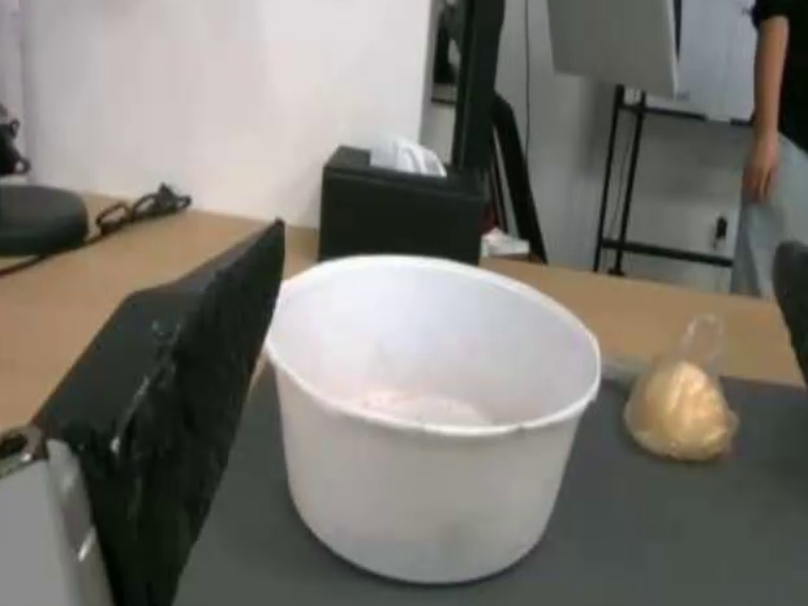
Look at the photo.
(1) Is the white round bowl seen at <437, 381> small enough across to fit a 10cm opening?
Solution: no
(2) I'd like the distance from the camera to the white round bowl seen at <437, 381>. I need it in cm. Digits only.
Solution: 53.6
